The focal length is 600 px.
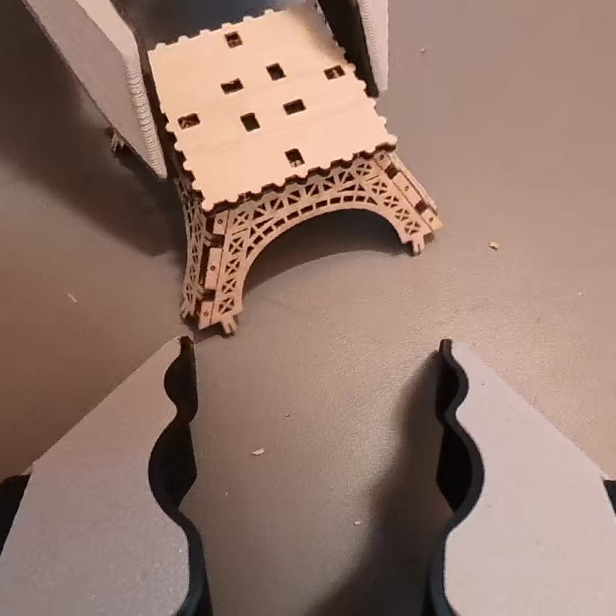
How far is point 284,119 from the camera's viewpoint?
0.144 m

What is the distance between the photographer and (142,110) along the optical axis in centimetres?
13.6

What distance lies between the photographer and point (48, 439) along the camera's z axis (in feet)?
0.478

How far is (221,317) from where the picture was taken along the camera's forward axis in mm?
150

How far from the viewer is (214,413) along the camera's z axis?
0.148 m

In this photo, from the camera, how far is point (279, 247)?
0.167 metres

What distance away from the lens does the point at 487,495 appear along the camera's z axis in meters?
0.084

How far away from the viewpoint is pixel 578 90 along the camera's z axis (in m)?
0.188

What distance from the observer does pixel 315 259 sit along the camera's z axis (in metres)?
0.166

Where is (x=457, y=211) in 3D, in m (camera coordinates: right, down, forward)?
(0.041, -0.025, 0.172)
